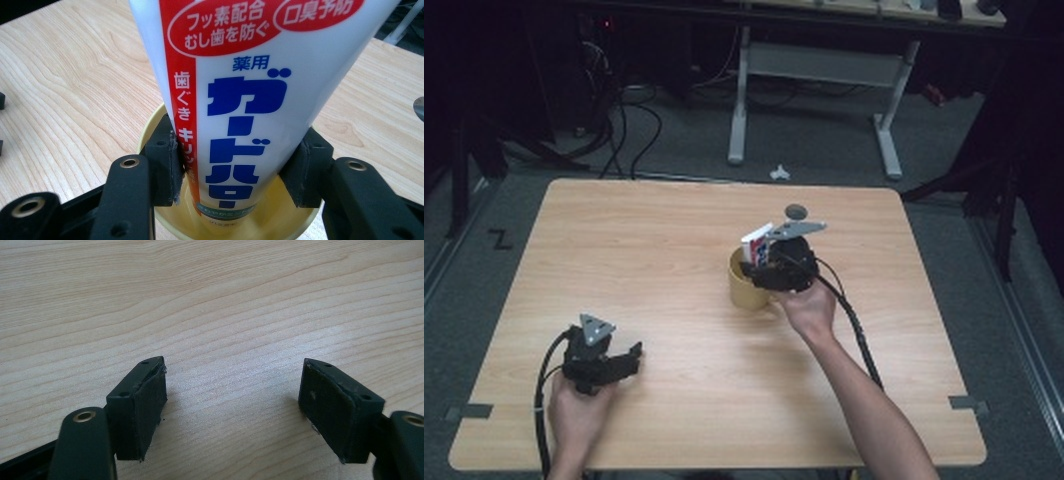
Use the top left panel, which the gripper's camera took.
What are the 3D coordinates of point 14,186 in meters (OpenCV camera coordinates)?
(-0.180, 0.061, 0.198)

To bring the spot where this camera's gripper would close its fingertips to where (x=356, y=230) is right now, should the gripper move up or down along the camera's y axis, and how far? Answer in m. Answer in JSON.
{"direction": "down", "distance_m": 0.020}

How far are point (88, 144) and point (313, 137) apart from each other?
0.215 m

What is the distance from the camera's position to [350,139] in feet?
0.693

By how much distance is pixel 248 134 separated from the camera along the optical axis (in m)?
0.067

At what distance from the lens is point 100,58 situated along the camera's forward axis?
294 mm

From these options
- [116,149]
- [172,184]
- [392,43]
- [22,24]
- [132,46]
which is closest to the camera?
[172,184]

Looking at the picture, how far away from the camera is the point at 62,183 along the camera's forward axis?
198mm

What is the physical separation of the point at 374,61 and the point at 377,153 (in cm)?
13.6

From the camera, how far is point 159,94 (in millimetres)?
253

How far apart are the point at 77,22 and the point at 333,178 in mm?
415

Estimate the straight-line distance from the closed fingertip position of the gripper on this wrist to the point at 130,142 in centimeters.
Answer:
14.0

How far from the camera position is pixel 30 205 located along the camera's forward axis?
57 mm

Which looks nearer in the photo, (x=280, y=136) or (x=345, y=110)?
(x=280, y=136)

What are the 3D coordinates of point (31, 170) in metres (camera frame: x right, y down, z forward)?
(-0.172, 0.048, 0.206)

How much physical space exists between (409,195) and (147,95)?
266mm

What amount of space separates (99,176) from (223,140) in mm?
175

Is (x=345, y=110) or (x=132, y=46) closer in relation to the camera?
(x=345, y=110)

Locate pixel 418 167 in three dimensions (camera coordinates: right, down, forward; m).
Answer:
(0.185, 0.043, 0.193)

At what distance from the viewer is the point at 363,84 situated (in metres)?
0.251

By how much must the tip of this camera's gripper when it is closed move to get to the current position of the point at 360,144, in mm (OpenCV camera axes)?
(135, 17, 96)

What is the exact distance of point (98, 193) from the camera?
2.69 inches

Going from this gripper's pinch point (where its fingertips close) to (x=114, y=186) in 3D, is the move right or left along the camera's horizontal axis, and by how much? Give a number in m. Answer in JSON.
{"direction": "left", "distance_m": 0.035}

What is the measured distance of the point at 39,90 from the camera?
0.265m

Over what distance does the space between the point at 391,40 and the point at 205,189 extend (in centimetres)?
168.7

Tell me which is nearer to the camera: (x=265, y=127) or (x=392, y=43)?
(x=265, y=127)

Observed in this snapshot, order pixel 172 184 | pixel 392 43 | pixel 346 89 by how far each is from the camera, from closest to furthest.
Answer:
pixel 172 184 < pixel 346 89 < pixel 392 43
